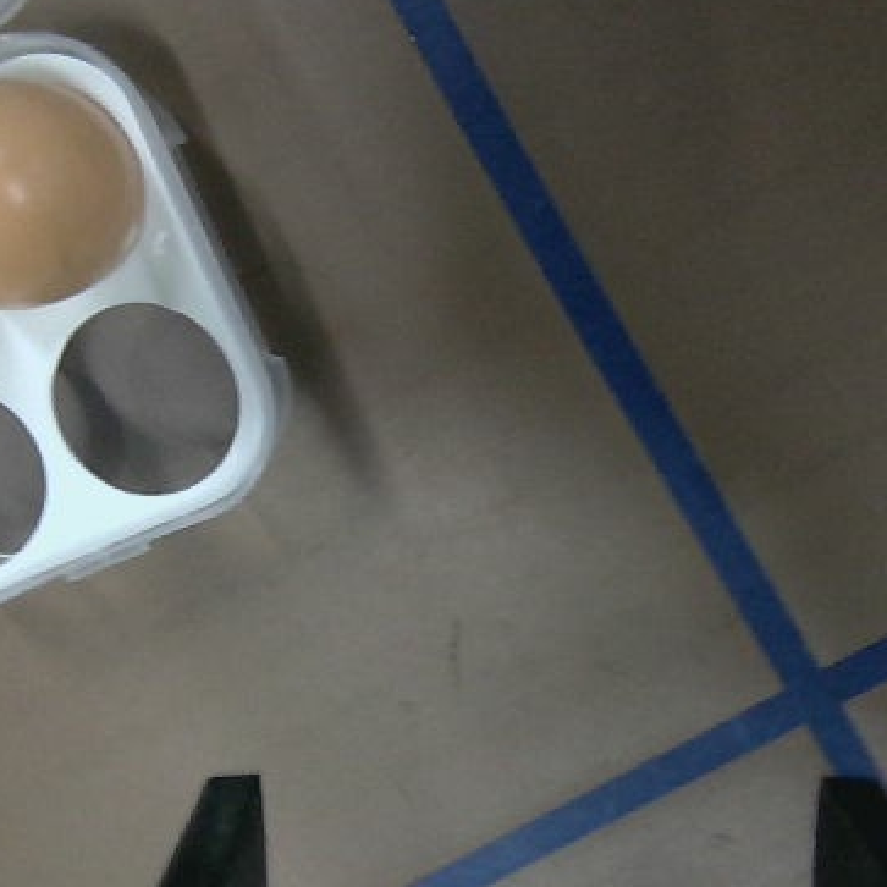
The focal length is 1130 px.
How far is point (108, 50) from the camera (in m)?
0.255
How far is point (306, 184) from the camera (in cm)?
25.8
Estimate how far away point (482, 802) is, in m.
0.282
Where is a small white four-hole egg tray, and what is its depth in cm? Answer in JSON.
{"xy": [3, 357], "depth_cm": 23.8}
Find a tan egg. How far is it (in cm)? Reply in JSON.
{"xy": [13, 189], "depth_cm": 20.4}
